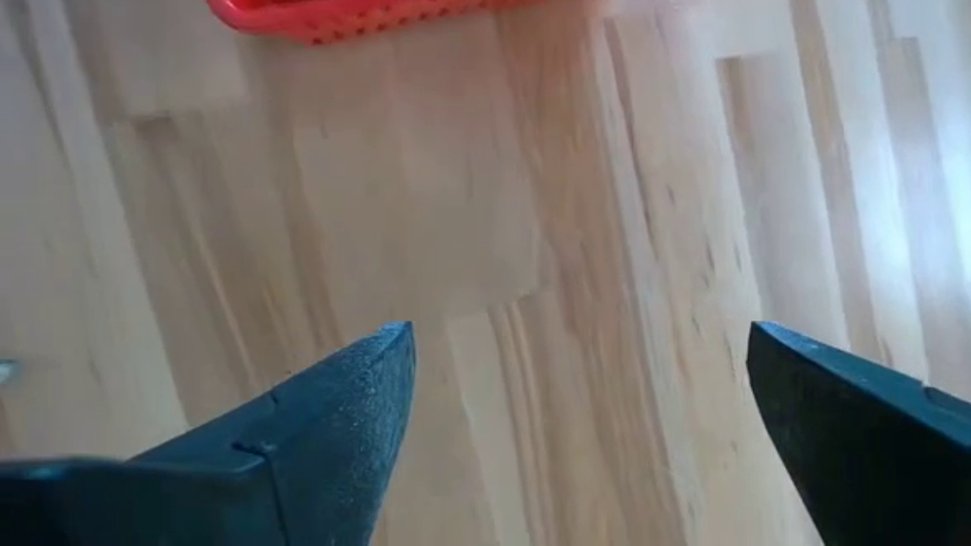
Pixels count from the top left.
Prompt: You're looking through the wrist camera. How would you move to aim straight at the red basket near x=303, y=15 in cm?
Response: 6.9 centimeters to the left; 6.4 centimeters up

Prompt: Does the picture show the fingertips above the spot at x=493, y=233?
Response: no

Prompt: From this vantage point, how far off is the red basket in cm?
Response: 13.4 centimeters

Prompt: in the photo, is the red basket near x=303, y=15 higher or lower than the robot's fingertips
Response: higher

